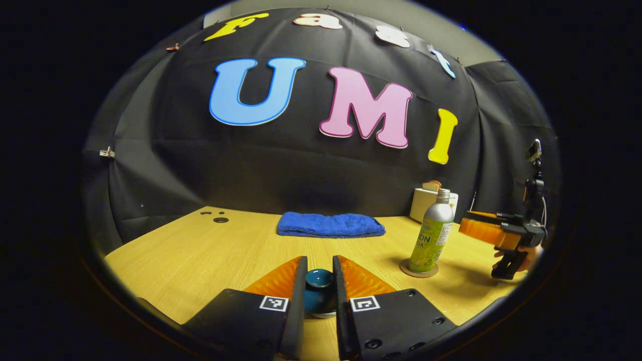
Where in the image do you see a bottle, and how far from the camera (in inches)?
(432, 233), 8.9 inches
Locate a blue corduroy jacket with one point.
Not visible
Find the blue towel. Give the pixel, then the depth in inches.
(331, 224), 18.7 inches
